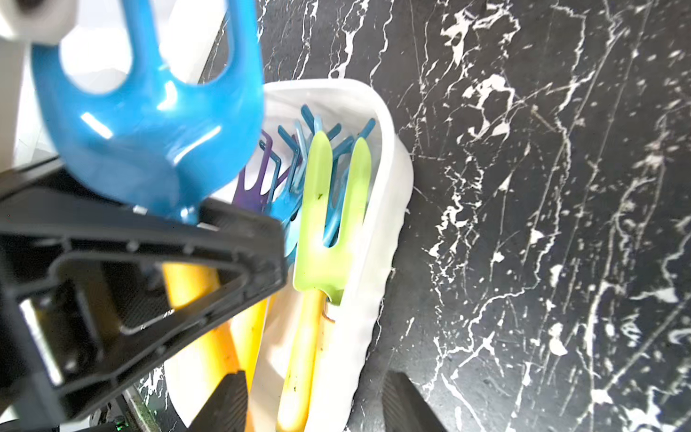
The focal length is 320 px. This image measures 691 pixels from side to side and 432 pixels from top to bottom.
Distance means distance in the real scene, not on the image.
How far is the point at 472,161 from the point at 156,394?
41.7 centimetres

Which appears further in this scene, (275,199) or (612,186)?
(275,199)

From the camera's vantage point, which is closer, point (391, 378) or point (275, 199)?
point (391, 378)

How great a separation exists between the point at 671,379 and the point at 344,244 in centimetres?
15.9

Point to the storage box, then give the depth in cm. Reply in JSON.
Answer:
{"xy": [396, 177], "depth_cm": 19.3}

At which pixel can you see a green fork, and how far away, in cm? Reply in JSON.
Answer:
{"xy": [318, 267], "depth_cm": 19.9}

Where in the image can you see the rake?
(152, 126)

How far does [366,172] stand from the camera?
0.680 ft

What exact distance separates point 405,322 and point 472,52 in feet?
0.600

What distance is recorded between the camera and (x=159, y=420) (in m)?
0.353

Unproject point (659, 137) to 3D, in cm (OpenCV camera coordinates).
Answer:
(15.4, -3.6, 17.2)

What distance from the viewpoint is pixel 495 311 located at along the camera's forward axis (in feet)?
0.639

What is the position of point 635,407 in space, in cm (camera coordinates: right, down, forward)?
(13.0, 8.0, 15.9)

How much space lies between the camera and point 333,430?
0.695 feet

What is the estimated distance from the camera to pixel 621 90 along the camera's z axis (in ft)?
0.600

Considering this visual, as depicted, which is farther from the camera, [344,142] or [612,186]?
[344,142]

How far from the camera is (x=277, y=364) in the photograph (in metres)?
0.272

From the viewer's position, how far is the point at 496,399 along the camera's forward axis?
0.613ft

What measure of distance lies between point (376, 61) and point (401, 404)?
25.8 cm

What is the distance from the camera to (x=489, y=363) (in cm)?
19.2
